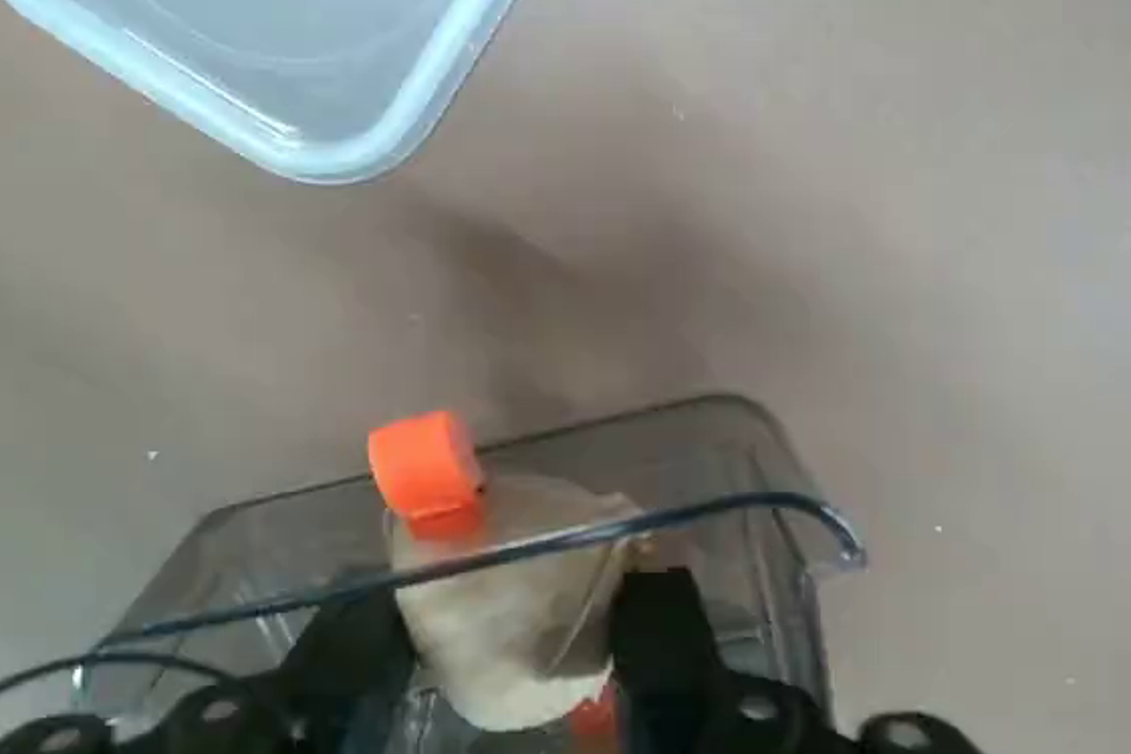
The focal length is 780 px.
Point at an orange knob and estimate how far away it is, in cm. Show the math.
Pixel: (422, 462)
Opposite edges: (407, 419), (449, 536)
Apparent span = √((449 − 407)² + (536 − 419)²) = 124 px
Physical span ≈ 2.2 cm
Distance = focal length × physical span ÷ apparent span = 780 × 2.2 ÷ 124 = 13.8 cm
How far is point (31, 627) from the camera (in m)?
0.248
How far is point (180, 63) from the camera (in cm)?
17.6
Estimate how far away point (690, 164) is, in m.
0.184
